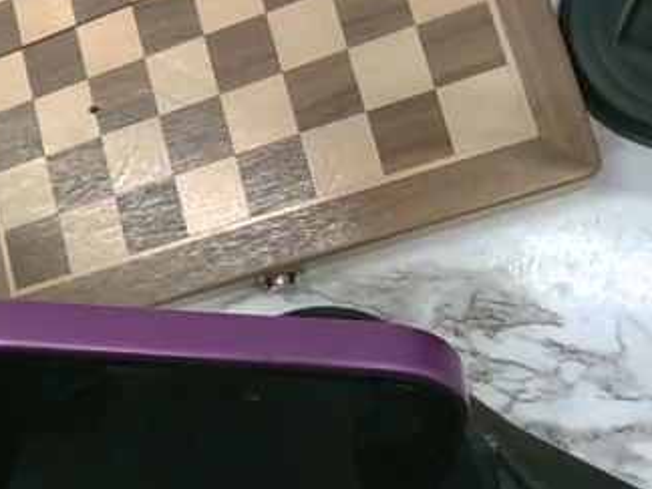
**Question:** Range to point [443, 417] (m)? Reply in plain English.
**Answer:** Point [443, 417] lies at roughly 0.103 metres from the camera.

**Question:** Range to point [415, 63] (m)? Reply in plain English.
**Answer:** Point [415, 63] lies at roughly 0.350 metres from the camera.

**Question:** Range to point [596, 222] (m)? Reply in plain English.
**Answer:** Point [596, 222] lies at roughly 0.353 metres from the camera.

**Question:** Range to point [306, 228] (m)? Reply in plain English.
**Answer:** Point [306, 228] lies at roughly 0.350 metres from the camera.

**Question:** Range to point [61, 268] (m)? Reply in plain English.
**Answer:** Point [61, 268] lies at roughly 0.368 metres from the camera.

